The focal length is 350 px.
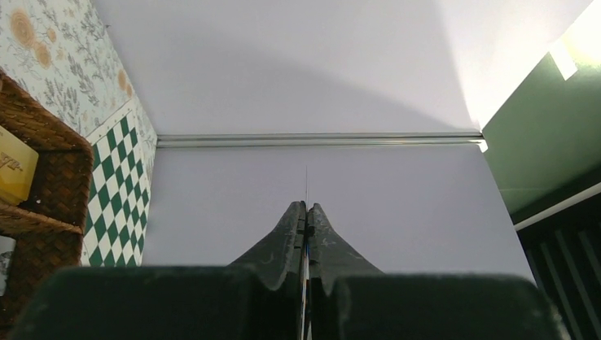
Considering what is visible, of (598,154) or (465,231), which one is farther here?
(598,154)

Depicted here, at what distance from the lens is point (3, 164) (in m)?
0.327

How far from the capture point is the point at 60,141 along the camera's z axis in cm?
37.2

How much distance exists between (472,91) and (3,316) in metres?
0.959

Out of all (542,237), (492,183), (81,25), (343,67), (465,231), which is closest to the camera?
(81,25)

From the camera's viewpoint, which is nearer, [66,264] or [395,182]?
[66,264]

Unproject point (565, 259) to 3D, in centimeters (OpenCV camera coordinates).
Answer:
(188.0, 63.8, 241.5)

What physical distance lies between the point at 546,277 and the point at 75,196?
3.048 m

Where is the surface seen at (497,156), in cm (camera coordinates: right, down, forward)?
(129.0, -8.8, 224.7)

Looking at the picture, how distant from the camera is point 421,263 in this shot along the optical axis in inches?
34.22

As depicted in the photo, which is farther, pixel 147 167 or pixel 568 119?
pixel 568 119

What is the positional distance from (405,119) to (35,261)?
2.785ft

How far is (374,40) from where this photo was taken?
695 millimetres

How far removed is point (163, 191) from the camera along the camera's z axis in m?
0.889

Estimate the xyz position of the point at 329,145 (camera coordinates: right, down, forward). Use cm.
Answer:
(8.4, -7.1, 100.1)

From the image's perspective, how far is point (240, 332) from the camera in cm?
3.4

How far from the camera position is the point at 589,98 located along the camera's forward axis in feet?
6.058

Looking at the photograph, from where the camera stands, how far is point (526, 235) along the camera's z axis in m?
2.554

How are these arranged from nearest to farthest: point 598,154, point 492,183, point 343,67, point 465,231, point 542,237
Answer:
point 343,67, point 465,231, point 492,183, point 598,154, point 542,237

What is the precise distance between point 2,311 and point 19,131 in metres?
0.173

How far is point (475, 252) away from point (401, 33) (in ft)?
1.936

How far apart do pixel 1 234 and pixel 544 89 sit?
2.176 m

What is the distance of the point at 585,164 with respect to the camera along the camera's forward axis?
2380 millimetres
